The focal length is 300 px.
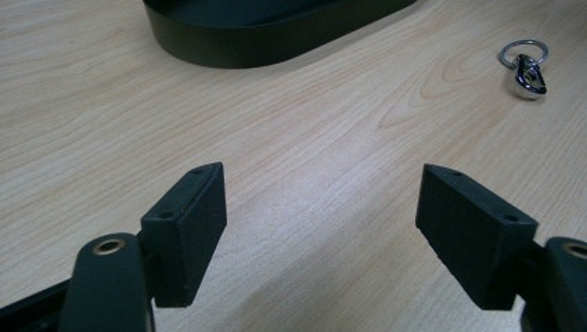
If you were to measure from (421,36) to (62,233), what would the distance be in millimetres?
287

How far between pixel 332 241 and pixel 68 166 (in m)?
0.148

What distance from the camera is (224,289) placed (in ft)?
0.409

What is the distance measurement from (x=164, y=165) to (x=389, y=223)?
0.402ft

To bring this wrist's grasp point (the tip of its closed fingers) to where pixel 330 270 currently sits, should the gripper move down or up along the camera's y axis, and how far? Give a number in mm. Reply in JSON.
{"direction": "down", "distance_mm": 38}

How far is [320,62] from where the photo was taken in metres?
0.230

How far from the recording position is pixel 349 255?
0.442 ft

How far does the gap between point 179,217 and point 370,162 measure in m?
0.123

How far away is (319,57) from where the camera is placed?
0.769ft

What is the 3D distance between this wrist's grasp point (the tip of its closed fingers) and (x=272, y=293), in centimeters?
5.0

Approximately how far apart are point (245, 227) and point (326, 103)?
10.2 cm

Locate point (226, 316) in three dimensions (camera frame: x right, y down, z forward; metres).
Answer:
(-0.027, 0.059, 0.118)

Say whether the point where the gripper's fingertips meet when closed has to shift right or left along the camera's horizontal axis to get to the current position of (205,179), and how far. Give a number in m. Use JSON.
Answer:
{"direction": "left", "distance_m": 0.035}

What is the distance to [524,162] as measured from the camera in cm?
17.0

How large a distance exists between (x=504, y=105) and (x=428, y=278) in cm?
14.3

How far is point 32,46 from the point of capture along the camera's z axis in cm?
23.8

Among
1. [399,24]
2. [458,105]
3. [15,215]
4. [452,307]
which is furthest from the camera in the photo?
[399,24]

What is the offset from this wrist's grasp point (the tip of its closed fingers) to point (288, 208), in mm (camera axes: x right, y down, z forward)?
(-12, 13, 36)

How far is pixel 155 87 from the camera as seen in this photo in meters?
0.207

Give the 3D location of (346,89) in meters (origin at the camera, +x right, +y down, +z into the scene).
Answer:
(0.037, -0.054, 0.210)

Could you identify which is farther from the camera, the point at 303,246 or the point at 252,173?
the point at 252,173

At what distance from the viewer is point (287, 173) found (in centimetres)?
16.3

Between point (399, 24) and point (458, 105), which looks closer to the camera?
point (458, 105)

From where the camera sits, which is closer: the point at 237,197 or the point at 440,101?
the point at 237,197

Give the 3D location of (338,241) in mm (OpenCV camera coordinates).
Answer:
(21, 35, 139)

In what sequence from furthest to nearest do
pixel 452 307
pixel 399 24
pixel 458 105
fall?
pixel 399 24, pixel 458 105, pixel 452 307

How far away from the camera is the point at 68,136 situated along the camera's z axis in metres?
0.177
